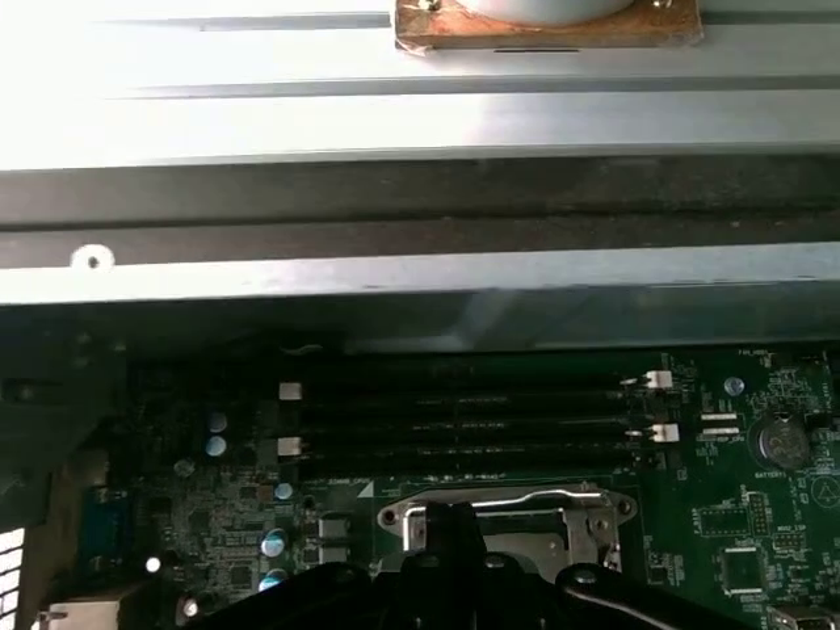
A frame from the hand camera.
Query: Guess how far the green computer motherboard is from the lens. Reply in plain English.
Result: Its depth is about 0.206m.
